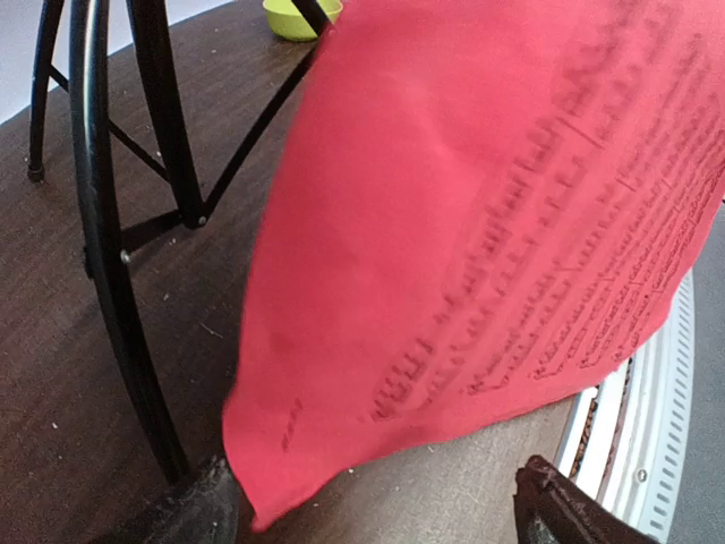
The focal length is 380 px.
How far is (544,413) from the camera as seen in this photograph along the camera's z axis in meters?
0.24

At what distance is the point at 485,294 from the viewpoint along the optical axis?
10.1 centimetres

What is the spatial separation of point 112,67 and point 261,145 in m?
0.32

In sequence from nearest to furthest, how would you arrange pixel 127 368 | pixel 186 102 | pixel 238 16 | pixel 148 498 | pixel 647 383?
pixel 127 368 → pixel 148 498 → pixel 647 383 → pixel 186 102 → pixel 238 16

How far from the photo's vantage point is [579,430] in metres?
0.23

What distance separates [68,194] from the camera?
269mm

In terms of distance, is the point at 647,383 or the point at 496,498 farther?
the point at 647,383

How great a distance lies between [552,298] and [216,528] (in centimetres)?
12.6

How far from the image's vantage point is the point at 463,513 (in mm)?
196

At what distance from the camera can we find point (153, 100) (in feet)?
0.54

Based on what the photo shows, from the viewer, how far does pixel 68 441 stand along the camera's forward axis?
0.17 m

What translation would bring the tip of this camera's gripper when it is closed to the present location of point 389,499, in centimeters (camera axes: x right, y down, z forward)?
(0.9, 7.1, 10.3)

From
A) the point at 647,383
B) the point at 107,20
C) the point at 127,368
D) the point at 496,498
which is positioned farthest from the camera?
the point at 647,383

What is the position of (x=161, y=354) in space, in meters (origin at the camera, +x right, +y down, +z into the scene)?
(-0.135, 0.045, 0.218)

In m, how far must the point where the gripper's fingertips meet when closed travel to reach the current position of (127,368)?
0.09

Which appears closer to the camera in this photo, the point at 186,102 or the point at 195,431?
the point at 195,431

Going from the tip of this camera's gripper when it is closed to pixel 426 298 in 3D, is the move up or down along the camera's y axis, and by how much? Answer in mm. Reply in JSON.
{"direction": "up", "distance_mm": 49}

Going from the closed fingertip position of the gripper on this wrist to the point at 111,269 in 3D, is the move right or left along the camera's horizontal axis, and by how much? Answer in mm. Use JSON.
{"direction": "left", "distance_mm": 85}

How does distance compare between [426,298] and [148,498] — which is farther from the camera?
[148,498]

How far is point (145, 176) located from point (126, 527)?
319 millimetres

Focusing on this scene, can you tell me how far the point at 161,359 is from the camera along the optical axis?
21.6cm

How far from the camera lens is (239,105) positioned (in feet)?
1.19

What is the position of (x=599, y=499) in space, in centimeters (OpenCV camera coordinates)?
(16.1, 15.2, 20.7)

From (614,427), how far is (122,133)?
525 millimetres

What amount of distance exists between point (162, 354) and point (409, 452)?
0.17 metres

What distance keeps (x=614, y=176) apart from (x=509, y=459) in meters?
0.19

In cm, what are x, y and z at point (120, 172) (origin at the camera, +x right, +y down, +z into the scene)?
(-23.2, -10.2, 29.0)
